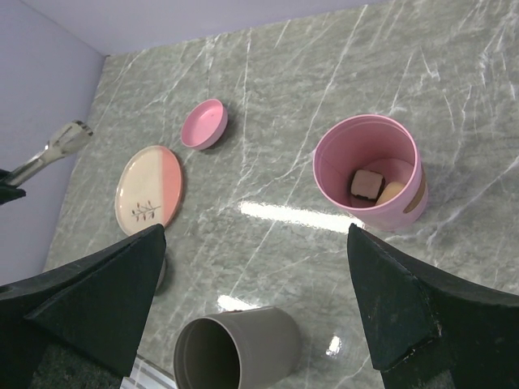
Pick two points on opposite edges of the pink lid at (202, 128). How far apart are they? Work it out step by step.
Actual span ~ 11.3 cm
Endpoints: (190, 147), (221, 101)
Apparent span = sqrt((221 - 190)**2 + (147 - 101)**2) = 55 px
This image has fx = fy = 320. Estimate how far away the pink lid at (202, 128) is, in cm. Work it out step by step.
Depth = focal length * actual span / apparent span = 320 * 11.3 / 55 = 65.7 cm
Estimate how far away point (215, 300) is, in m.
0.56
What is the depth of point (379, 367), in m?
0.11
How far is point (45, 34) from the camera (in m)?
0.85
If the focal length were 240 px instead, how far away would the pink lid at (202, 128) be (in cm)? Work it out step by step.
Depth = focal length * actual span / apparent span = 240 * 11.3 / 55 = 49.3 cm
